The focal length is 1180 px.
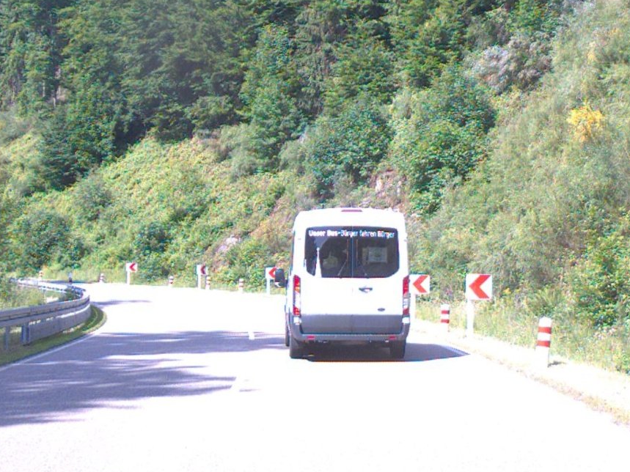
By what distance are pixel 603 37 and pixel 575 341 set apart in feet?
91.0

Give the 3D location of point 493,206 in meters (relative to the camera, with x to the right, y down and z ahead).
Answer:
(6.64, -1.06, 43.64)

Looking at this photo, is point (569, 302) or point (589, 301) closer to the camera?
point (589, 301)

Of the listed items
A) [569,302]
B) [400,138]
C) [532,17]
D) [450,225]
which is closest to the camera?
[569,302]

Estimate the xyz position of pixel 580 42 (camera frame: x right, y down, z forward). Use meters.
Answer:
(12.58, -8.72, 55.68)

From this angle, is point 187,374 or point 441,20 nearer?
point 187,374

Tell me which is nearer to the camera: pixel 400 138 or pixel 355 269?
pixel 355 269

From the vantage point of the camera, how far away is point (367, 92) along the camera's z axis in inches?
2803

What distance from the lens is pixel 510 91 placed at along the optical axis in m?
65.9

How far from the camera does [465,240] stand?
41592 mm

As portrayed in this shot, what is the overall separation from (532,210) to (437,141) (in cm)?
2781

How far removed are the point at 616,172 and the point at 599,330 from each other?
16.2 ft

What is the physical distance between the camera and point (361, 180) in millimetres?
70734

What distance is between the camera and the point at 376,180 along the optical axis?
68396 mm

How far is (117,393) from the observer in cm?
1475

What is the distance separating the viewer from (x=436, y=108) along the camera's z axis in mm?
63073

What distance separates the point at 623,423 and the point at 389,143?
59.4m

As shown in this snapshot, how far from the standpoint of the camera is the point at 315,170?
237 feet

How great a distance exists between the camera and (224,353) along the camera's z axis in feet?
71.4

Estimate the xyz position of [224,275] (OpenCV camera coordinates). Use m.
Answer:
(-5.57, 2.32, 73.64)

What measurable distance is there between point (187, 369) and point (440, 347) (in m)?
6.66

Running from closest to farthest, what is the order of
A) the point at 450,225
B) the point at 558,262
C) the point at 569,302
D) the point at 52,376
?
1. the point at 52,376
2. the point at 569,302
3. the point at 558,262
4. the point at 450,225

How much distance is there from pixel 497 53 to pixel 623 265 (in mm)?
42675
